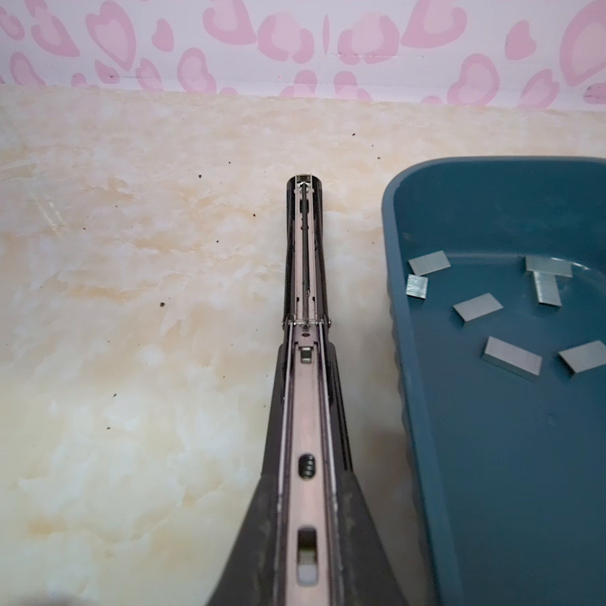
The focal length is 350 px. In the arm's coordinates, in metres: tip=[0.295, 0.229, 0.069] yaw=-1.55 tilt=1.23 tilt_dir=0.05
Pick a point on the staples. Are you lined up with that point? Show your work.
Staples: pixel (512, 359)
Going straight down, the gripper lands at: (300, 499)
Gap right in the image ≈ 0.110 m
Gap up in the image ≈ 0.076 m
Image right, in the arm's axes = (cos(yaw), sin(yaw)) = (cos(-1.55), sin(-1.55)) = (0.021, -1.000)
Image up, in the arm's axes = (-sin(yaw), cos(yaw)) = (1.000, 0.021)
Move = gap right × image right + gap up × image up = 0.110 × (0.021, -1.000) + 0.076 × (1.000, 0.021) = (0.078, -0.108) m
New position = tip + move = (0.295, 0.229) + (0.078, -0.108) = (0.373, 0.121) m
Distance to move = √(0.078² + (-0.108)²) = 0.133 m
Lined up (within 0.02 m)? 0.133 ≥ 0.02, so no
